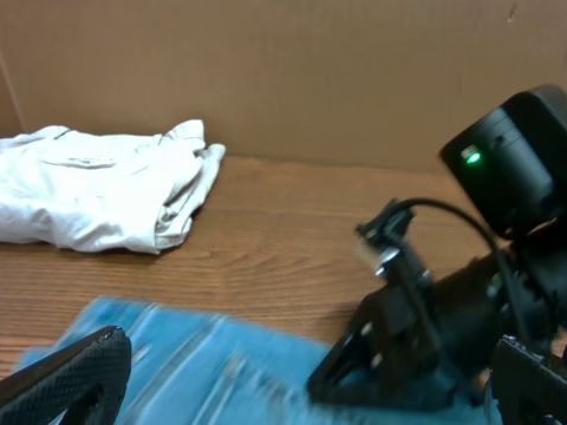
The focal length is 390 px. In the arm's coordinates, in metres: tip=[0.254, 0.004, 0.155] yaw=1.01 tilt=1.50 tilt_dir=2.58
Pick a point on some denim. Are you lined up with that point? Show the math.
Denim: at (222, 370)
Spot straight below the gripper: below the picture
Offset right in the picture ≈ -0.050 m
Offset up in the picture ≈ 0.116 m
Picture right, in the arm's axes = (cos(yaw), sin(yaw)) = (cos(1.01), sin(1.01)) = (0.532, 0.847)
Picture up, in the arm's axes = (-sin(yaw), cos(yaw)) = (-0.847, 0.532)
Move = offset right · picture right + offset up · picture up = -0.050 · (0.532, 0.847) + 0.116 · (-0.847, 0.532) = (-0.125, 0.019) m
Target = tip + move = (0.254, 0.004) + (-0.125, 0.019) = (0.129, 0.023) m
Length of the move = √((-0.125)² + 0.019²) = 0.126 m
Lined up (within 0.02 m)? 0.126 ≥ 0.02, so no
